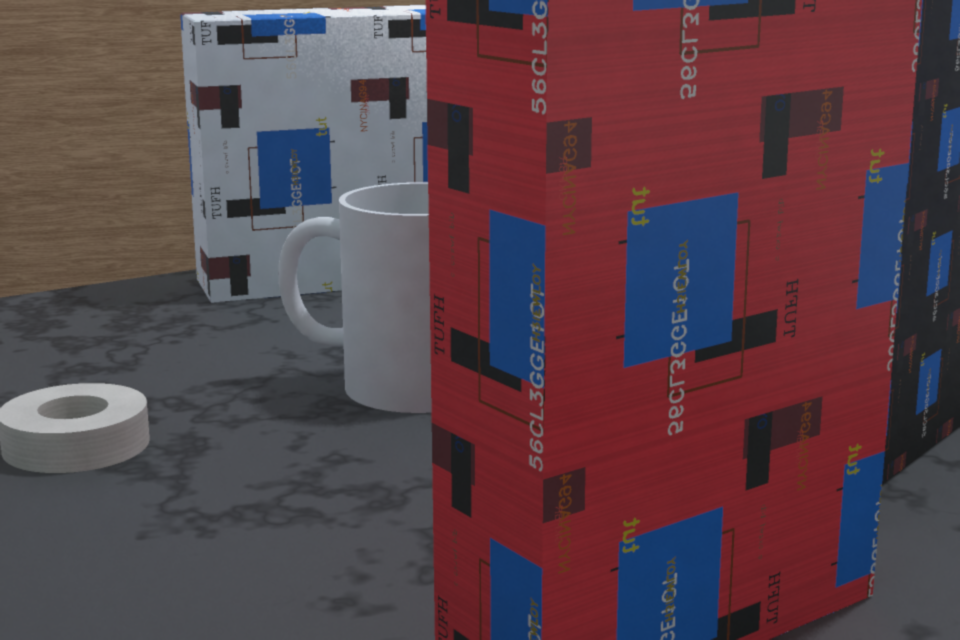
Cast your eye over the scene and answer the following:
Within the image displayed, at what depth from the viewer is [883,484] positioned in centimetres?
62.4

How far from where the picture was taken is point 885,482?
2.048 feet

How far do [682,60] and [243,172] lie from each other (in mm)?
518

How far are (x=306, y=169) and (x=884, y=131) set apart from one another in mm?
492

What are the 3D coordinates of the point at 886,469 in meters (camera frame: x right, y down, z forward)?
(0.176, 0.065, 0.622)

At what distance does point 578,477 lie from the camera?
0.422 m

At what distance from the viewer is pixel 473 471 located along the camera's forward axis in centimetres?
44.4

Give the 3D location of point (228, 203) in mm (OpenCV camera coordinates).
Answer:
(-155, -72, 886)

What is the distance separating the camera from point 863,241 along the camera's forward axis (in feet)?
1.557

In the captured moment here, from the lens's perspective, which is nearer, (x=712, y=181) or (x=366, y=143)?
(x=712, y=181)

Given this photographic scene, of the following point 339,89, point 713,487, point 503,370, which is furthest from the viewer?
point 339,89

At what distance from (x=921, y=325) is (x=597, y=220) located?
0.899 ft

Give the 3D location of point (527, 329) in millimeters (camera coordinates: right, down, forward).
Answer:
(13, 3, 408)

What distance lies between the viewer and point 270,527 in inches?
23.03

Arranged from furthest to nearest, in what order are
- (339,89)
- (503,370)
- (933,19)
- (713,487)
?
(339,89), (933,19), (713,487), (503,370)

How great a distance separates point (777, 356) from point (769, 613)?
3.67 inches

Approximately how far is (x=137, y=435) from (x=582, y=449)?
0.996 feet

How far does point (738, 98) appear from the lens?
1.394 ft

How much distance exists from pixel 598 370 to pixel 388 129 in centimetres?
51.6

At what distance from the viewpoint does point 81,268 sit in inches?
140.56

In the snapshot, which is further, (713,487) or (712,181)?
(713,487)

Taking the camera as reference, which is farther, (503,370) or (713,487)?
(713,487)

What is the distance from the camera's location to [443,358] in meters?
0.446
